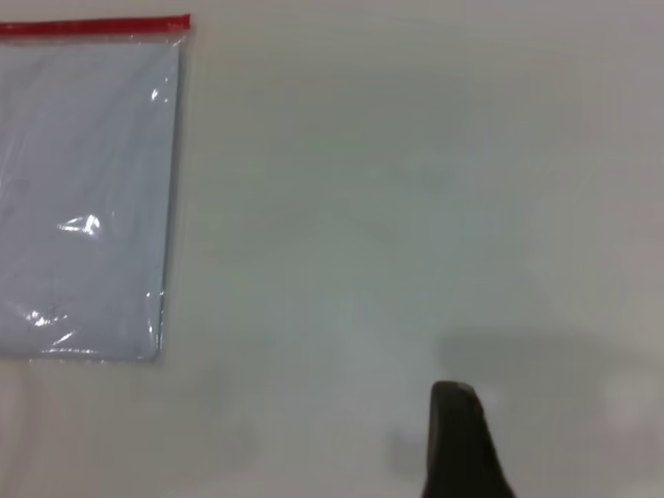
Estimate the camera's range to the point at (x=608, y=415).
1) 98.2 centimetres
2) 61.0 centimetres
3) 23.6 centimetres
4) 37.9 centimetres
4
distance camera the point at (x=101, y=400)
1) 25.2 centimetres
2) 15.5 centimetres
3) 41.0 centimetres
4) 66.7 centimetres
3
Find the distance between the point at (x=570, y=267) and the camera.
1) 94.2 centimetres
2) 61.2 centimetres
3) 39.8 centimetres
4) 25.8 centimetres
3
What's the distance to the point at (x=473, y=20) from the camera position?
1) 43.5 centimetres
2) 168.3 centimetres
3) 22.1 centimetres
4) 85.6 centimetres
1
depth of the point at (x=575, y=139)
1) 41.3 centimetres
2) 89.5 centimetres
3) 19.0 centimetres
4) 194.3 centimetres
1
